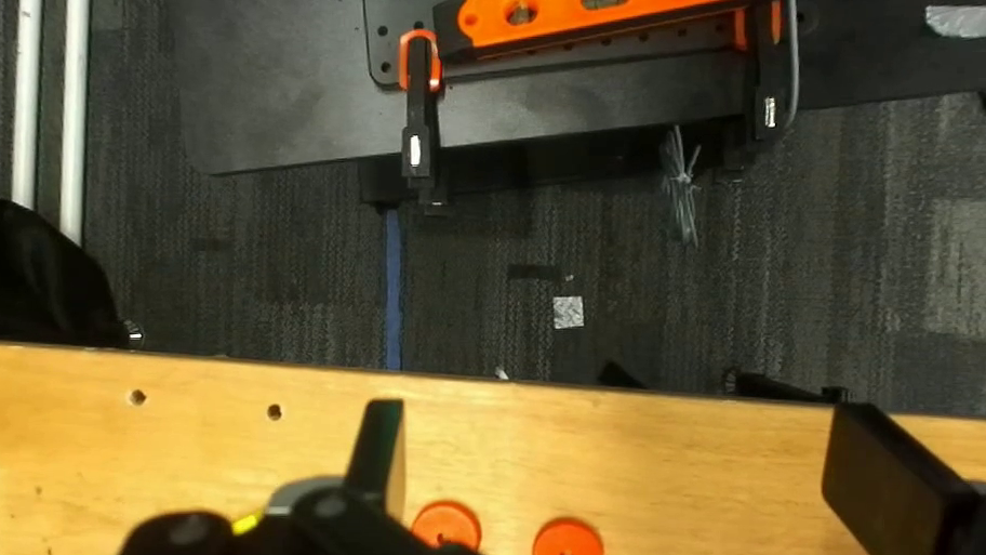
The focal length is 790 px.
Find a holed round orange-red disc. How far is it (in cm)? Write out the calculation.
Pixel: (567, 551)
Opposite edges: (533, 553), (603, 553)
Span in the image = 603 - 533 = 70 px
True span ≈ 3.7 cm
Depth = focal length · true span / span in the image = 790 · 3.7 / 70 = 41.8 cm
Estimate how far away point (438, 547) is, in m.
0.098
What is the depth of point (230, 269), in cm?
132.8
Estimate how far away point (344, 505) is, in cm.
11.5
